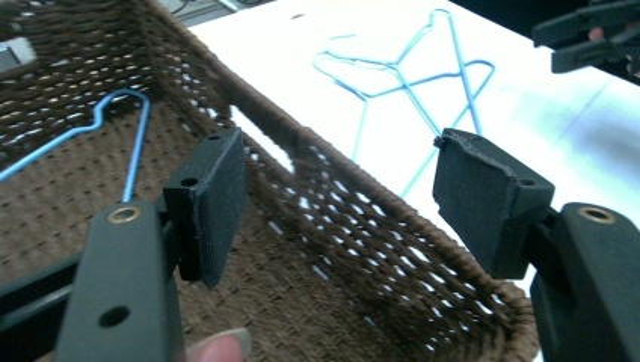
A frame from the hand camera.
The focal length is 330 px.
### How far apart, point to point, are the spot at (248, 76) and the spot at (346, 171)? I need it in centimeters. Leave out the unit.
27.7

### What's the camera's distance to the spot at (533, 68)? I need it in centimeters. Leave out the unit.
48.3

### Depth of the spot at (364, 208) from the viewer? I need it in centimeters. Leave out the unit.
18.3

### I'd like to know which is nearer the camera: the spot at (382, 319) or the spot at (95, 121).
spot at (382, 319)

### How far does the spot at (248, 76) lie from the point of view of this shot? I need it in centimeters. Leave out the unit.
40.4

### How far back from the lens is the spot at (476, 236)? I need it in centimeters. Leave out the unit.
9.4

